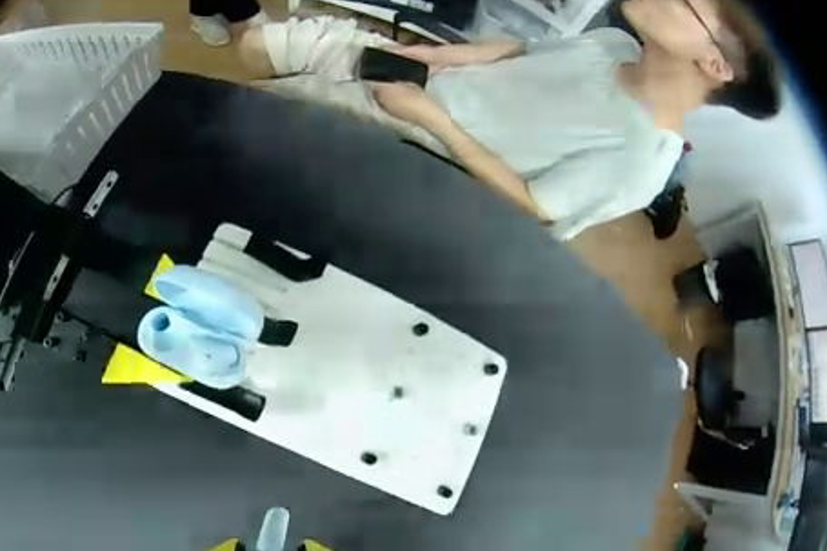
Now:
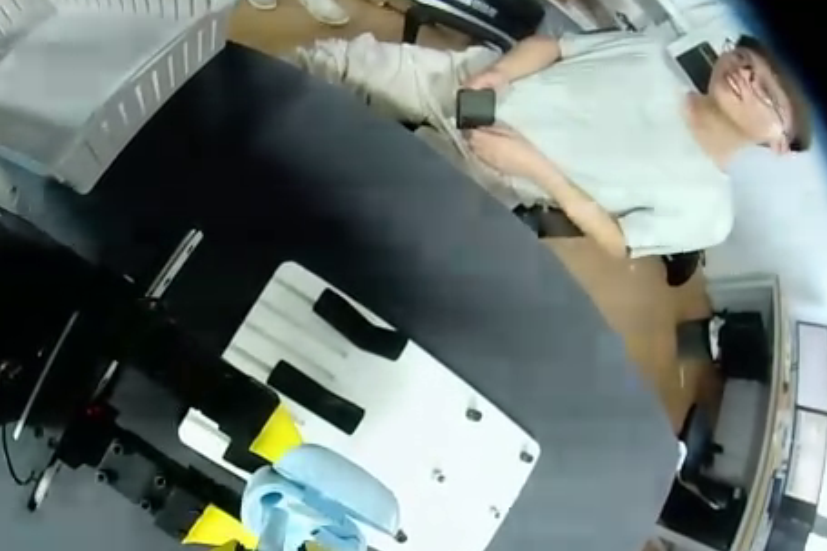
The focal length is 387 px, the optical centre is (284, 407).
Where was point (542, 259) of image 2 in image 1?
[470, 189]
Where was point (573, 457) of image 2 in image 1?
[547, 369]
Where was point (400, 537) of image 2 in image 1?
[368, 458]
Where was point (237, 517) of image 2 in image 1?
[137, 348]
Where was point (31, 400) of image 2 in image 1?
[2, 294]
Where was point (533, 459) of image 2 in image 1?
[500, 370]
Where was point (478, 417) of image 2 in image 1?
[425, 330]
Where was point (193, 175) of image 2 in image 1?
[144, 175]
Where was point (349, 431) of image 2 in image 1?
[285, 344]
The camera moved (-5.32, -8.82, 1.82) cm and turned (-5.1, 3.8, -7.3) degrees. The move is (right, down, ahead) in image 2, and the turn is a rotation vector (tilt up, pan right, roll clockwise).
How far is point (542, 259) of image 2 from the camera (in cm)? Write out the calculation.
In image 1: (470, 189)
Lens distortion: too large to triangulate
Depth ≈ 30.7 cm
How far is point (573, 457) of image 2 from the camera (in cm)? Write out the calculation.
In image 1: (547, 369)
Lens distortion: too large to triangulate
Depth ≈ 33.3 cm
